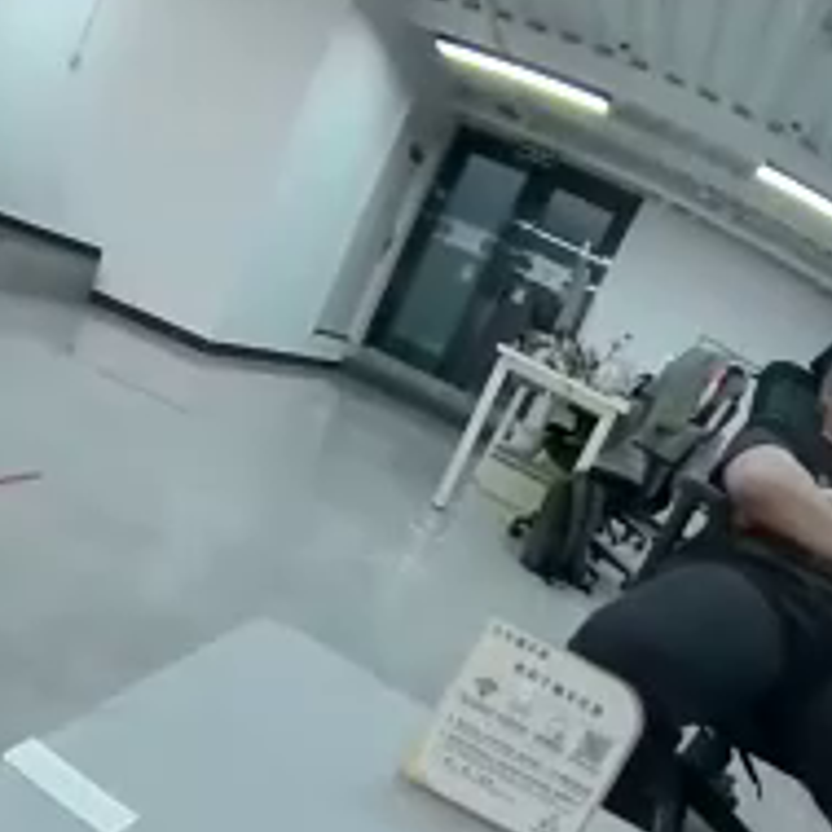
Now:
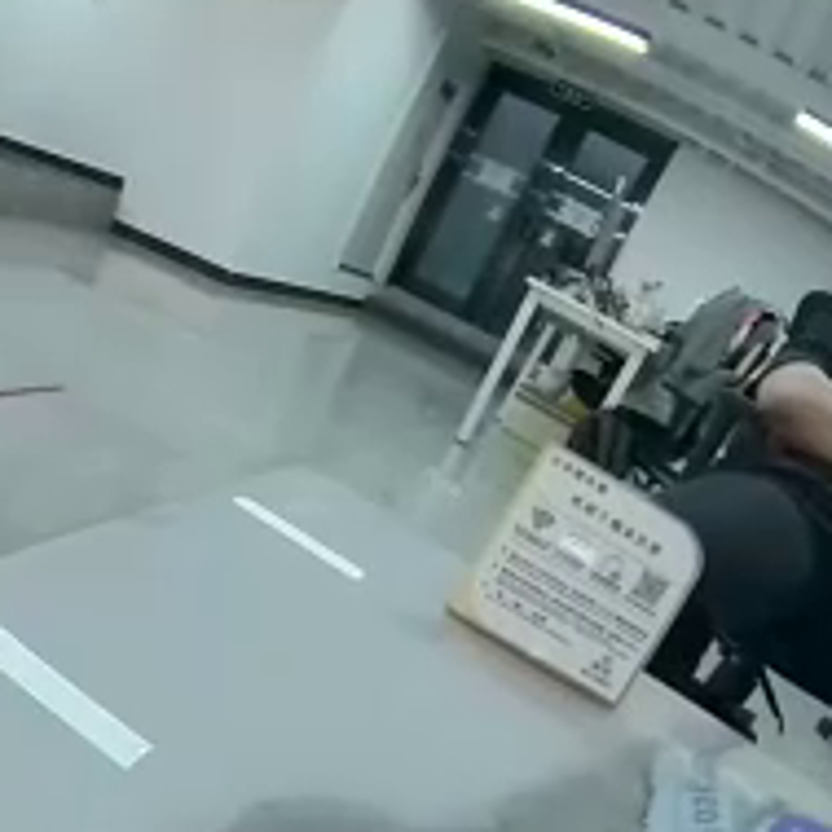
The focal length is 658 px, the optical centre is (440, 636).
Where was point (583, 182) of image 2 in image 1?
[553, 239]
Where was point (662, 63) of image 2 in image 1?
[624, 122]
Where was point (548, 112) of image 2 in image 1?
[514, 171]
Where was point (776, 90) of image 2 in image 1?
[737, 144]
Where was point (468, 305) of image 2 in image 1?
[444, 363]
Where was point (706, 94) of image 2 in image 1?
[668, 150]
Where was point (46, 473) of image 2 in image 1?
[24, 569]
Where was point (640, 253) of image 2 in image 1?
[610, 306]
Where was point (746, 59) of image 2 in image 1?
[706, 114]
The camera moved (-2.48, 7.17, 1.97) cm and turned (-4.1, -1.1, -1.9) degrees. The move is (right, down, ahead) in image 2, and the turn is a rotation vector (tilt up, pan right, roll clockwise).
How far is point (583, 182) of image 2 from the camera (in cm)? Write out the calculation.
Same point in image 1: (553, 239)
Lens distortion: too large to triangulate
Estimated depth ≈ 446.5 cm
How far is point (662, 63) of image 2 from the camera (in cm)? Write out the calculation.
Same point in image 1: (624, 122)
Lens distortion: too large to triangulate
Estimated depth ≈ 358.3 cm
